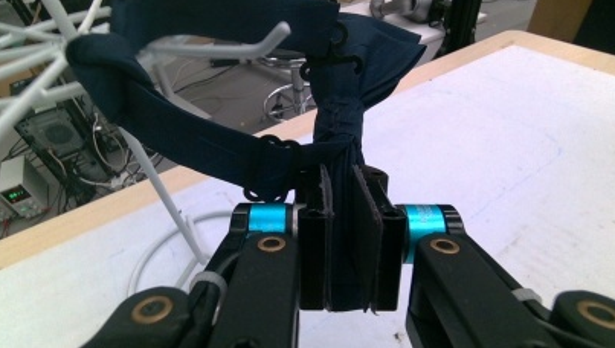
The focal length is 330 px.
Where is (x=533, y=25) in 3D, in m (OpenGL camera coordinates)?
(1.416, 0.933, -2.069)

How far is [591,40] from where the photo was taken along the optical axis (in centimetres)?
181.3

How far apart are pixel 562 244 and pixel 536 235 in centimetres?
1.9

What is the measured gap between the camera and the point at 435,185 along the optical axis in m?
0.34

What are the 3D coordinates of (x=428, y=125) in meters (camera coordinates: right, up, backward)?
(0.150, 0.060, -0.412)

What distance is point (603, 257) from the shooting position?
0.872ft

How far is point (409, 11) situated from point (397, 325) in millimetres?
2287

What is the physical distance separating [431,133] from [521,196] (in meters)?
0.12

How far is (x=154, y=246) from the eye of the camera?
0.30 metres

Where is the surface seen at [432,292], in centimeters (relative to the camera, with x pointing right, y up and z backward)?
(2.4, -2.3, -6.4)

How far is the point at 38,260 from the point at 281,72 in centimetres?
188.3

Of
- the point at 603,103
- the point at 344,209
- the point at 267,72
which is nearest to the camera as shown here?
the point at 344,209

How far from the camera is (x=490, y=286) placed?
0.190 feet

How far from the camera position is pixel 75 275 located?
11.38 inches

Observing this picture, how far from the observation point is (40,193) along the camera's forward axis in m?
1.29

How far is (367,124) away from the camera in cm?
42.4

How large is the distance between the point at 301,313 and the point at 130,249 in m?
0.17

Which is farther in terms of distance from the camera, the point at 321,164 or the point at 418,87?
the point at 418,87

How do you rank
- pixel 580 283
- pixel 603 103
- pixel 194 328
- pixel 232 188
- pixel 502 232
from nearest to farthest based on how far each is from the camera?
pixel 194 328 < pixel 580 283 < pixel 502 232 < pixel 232 188 < pixel 603 103

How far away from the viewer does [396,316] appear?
0.798 ft

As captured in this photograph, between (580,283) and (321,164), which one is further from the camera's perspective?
(580,283)

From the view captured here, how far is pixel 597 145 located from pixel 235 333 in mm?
458

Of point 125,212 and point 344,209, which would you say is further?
point 125,212
